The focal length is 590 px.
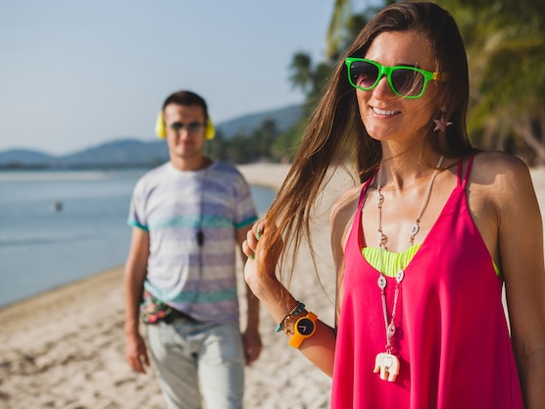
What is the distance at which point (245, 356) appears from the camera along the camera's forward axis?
3434 mm

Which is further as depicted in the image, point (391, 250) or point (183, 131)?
point (183, 131)

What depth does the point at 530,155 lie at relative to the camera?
1425 inches

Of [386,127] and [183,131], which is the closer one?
[386,127]

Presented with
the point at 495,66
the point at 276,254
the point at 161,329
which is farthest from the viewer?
the point at 495,66

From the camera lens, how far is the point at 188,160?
3.45 meters

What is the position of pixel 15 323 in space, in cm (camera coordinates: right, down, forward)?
(-484, 223, 1107)

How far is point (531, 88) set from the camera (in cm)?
1038

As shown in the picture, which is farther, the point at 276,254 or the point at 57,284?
the point at 57,284

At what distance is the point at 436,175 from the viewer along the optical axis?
1.52 m

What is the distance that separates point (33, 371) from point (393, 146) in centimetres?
644

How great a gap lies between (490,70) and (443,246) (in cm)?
1154

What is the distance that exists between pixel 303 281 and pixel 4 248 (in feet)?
62.0

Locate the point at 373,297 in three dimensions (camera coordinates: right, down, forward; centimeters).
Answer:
(26, 24, 148)

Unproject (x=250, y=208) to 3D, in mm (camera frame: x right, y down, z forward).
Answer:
(-129, 23, 3438)

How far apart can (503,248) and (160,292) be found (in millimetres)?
2281

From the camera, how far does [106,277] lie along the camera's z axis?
15639 millimetres

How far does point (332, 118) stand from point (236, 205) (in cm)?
176

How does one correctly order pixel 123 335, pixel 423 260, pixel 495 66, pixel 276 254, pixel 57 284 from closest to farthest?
1. pixel 423 260
2. pixel 276 254
3. pixel 123 335
4. pixel 495 66
5. pixel 57 284

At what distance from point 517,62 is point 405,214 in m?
10.9

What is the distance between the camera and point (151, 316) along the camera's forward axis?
3.25 meters

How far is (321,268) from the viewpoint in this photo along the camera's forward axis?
9358 millimetres

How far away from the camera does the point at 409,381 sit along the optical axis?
1442mm
